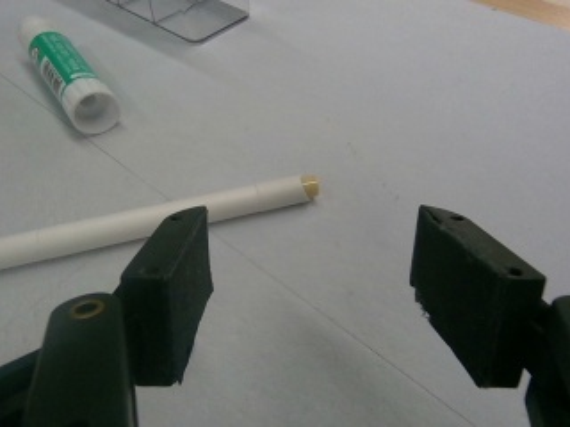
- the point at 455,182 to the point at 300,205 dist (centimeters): 8.0
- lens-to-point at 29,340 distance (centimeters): 13.7
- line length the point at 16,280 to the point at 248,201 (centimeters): 9.8
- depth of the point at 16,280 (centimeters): 15.1
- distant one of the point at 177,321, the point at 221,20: point at 221,20
